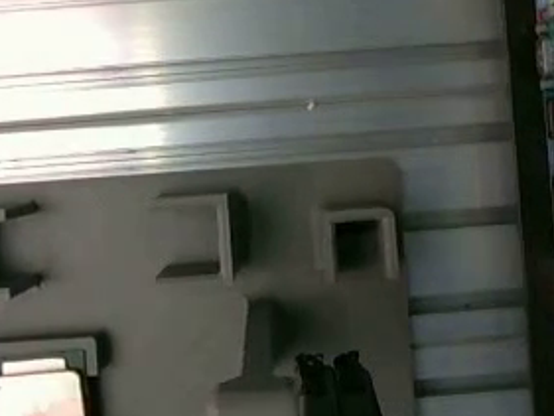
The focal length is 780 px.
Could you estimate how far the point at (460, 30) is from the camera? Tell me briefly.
From the viewpoint of this photo, the point at (460, 30) is 14.3 in away.
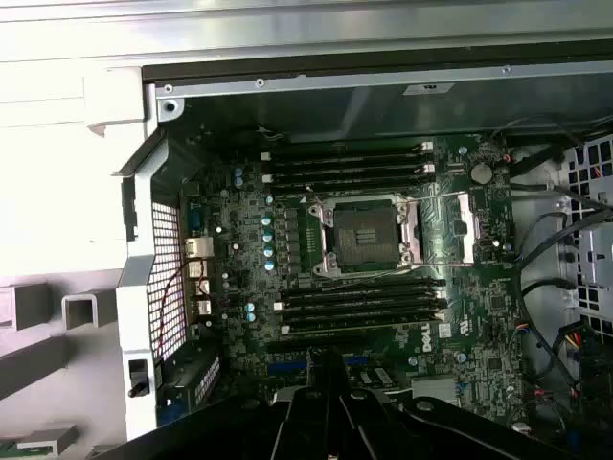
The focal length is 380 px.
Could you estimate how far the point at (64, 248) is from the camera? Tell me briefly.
From the viewpoint of this photo, the point at (64, 248) is 14.5 in away.
